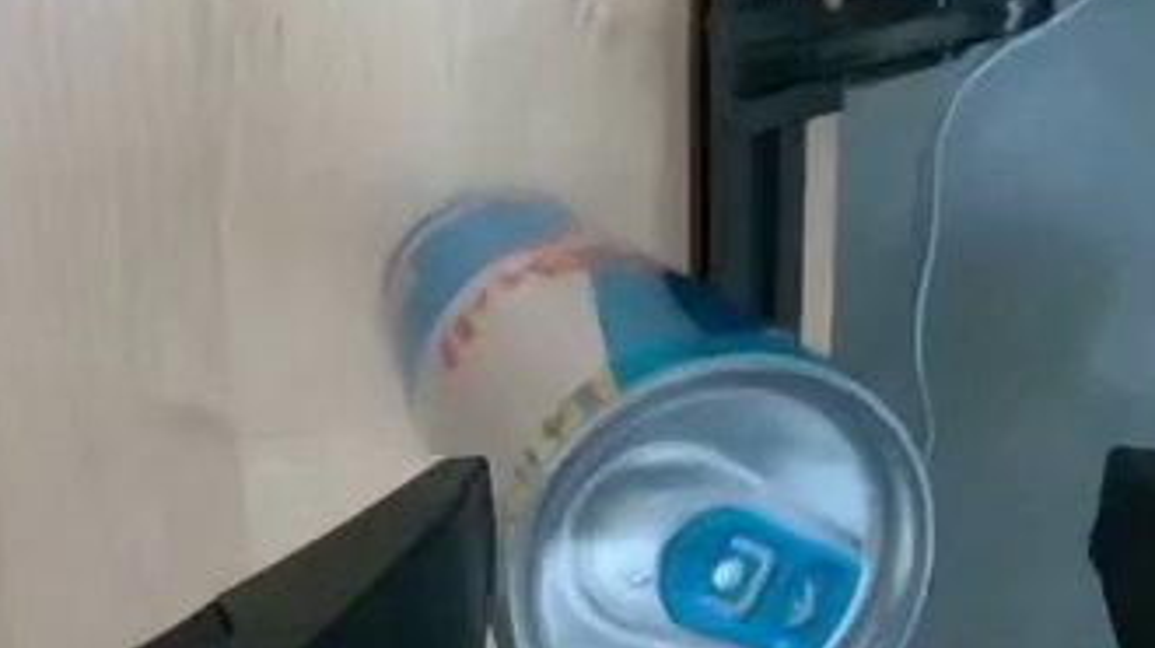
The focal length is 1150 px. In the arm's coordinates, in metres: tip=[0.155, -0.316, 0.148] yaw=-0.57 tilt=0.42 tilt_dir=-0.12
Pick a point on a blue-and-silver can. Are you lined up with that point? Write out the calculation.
Blue-and-silver can: at (701, 464)
Going straight down, the gripper lands at: (666, 455)
Offset right in the image ≈ 0.005 m
Offset up in the image ≈ -0.002 m
Image right, in the arm's axes = (cos(yaw), sin(yaw)) = (cos(-0.57), sin(-0.57)) = (0.842, -0.540)
Image up, in the arm's axes = (-sin(yaw), cos(yaw)) = (0.540, 0.842)
Move = offset right × image right + offset up × image up = 0.005 × (0.842, -0.540) + (-0.002) × (0.540, 0.842) = (0.003, -0.004) m
Target = tip + move = (0.155, -0.316) + (0.003, -0.004) = (0.158, -0.320) m
Length of the move = √(0.003² + (-0.004)²) = 0.005 m
Lined up (within 0.02 m)? 0.005 < 0.02, so yes
